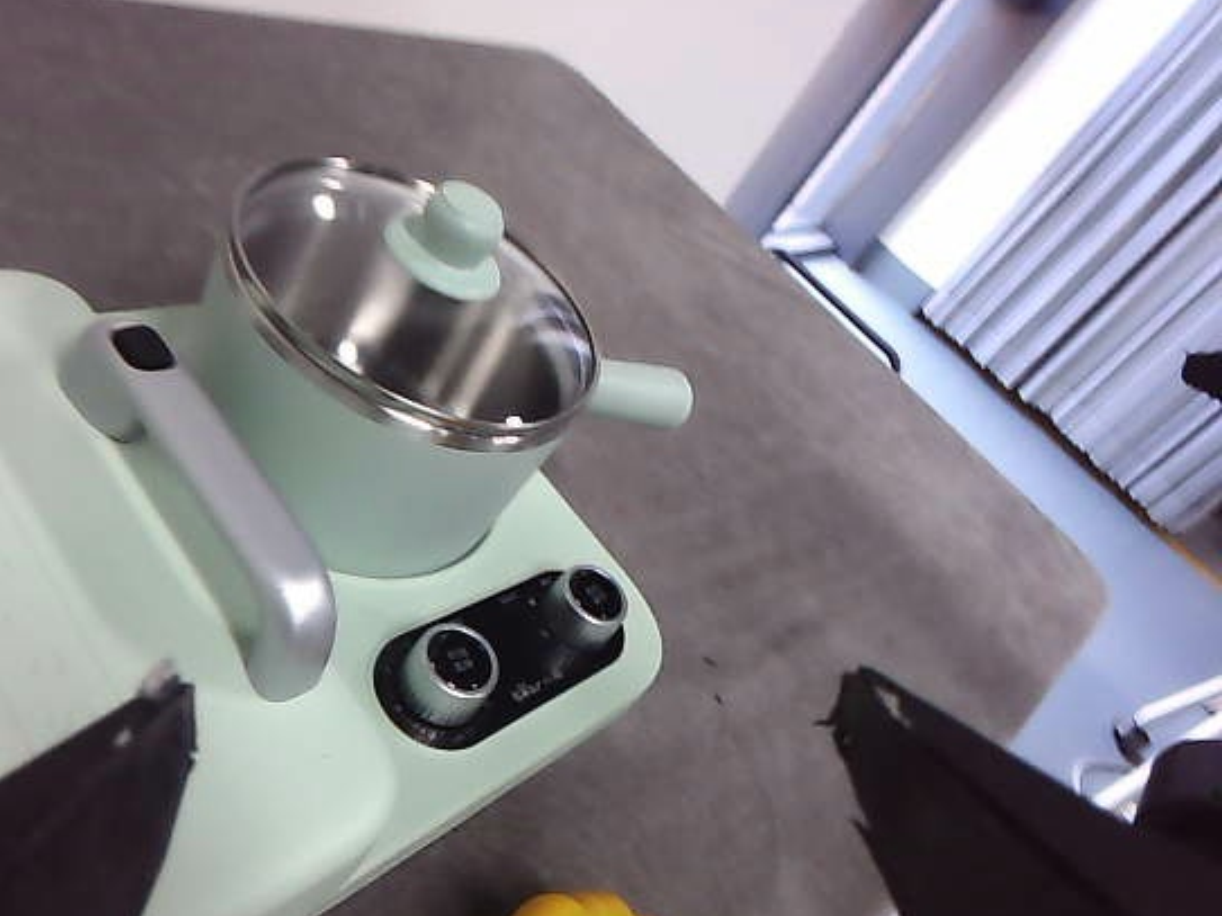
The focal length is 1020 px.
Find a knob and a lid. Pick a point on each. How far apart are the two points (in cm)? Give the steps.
Knob: at (448, 671), depth ≈ 37.9 cm
Lid: at (390, 284), depth ≈ 38.6 cm
Offset across the image ≈ 14.7 cm
Depth offset = 38.6 - 37.9 = 0.7 cm
Total distance = √(offset across the image² + depth offset²) = √(14.7² + 0.7²) = 14.7 cm
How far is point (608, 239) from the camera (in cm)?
87.6
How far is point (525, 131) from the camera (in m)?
0.948
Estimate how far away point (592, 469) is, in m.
0.638
